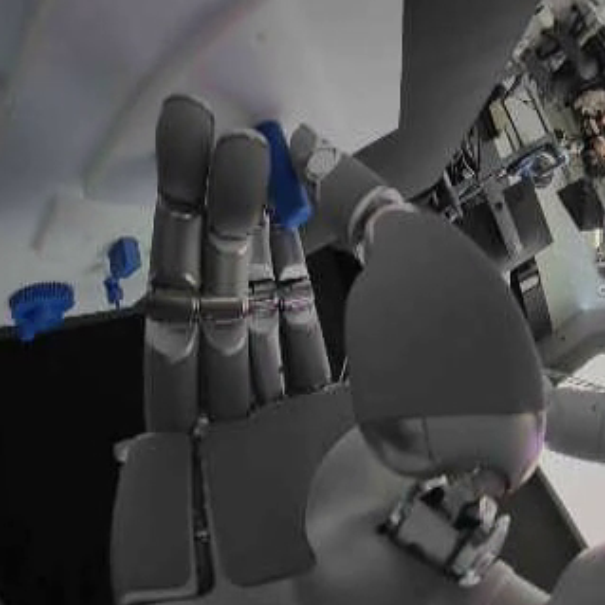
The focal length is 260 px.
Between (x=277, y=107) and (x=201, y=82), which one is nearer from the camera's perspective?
(x=201, y=82)

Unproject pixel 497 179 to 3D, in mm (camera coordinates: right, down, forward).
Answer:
(904, -424, 896)

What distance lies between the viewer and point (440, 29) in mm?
92

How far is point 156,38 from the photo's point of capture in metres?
0.056

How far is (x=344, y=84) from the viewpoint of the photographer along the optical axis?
0.114m

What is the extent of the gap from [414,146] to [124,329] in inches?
20.58

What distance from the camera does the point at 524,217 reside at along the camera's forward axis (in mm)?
875

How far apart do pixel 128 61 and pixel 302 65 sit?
0.072m

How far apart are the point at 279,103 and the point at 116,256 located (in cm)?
13.4

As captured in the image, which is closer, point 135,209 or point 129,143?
point 129,143

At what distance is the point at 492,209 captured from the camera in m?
0.936

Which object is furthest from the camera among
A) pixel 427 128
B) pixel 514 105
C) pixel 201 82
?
pixel 514 105

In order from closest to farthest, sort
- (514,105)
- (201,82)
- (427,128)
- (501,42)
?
1. (201,82)
2. (501,42)
3. (427,128)
4. (514,105)

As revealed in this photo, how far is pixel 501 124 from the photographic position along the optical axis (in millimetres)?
839

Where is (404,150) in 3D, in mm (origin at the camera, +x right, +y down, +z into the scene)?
(115, -135, 250)

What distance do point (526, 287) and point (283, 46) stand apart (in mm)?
3936

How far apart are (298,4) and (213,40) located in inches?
1.28

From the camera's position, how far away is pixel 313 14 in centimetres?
6.9

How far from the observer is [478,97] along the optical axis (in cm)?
18.1

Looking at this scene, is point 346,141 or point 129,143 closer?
point 129,143

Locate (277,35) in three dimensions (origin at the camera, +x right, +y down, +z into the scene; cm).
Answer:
(-1.2, -7.9, 7.4)

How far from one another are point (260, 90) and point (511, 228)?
4.050ft

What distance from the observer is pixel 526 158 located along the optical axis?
805 millimetres
